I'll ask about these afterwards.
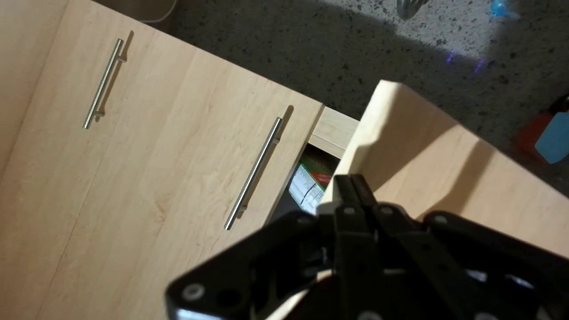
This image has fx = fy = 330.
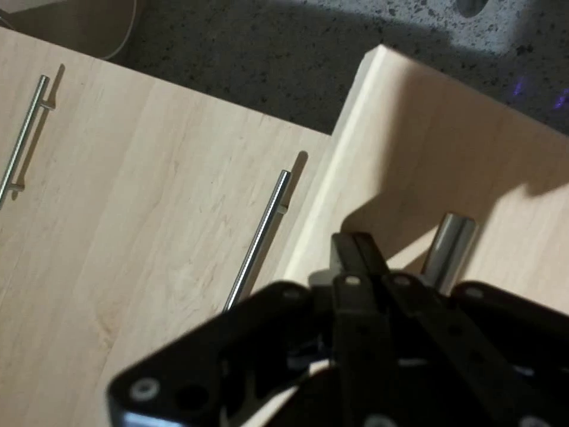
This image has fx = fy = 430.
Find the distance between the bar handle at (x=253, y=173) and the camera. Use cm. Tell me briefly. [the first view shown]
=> Looks like 53.7 centimetres.
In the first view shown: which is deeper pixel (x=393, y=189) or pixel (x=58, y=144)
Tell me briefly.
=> I think pixel (x=58, y=144).
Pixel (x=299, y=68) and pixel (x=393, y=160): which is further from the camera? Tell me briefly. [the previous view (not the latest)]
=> Pixel (x=299, y=68) is the more distant one.
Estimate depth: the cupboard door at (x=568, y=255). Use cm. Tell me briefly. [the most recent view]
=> That's 18.0 centimetres.
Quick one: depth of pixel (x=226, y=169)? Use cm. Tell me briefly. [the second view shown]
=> I'd say 47.4 centimetres.
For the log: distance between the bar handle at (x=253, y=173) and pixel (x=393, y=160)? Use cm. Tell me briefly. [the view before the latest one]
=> Around 38.2 centimetres, point to point.
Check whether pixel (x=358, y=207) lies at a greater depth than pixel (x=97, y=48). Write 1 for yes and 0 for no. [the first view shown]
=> 0
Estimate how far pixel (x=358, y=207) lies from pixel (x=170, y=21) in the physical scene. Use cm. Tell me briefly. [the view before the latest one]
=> About 111.6 centimetres.
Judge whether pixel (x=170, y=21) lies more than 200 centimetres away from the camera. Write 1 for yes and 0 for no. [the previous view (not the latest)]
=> 0
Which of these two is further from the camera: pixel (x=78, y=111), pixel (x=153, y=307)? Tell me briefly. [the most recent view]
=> That's pixel (x=78, y=111).
